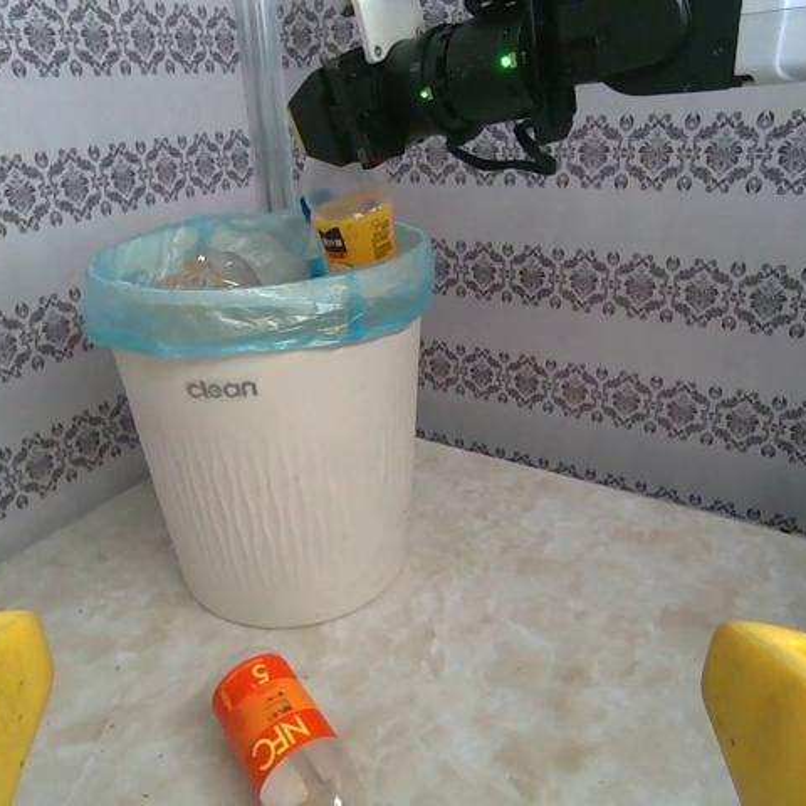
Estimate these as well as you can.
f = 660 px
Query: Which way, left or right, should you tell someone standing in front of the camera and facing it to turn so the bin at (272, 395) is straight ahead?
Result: Right
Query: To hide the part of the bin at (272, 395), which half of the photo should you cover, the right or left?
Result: Left
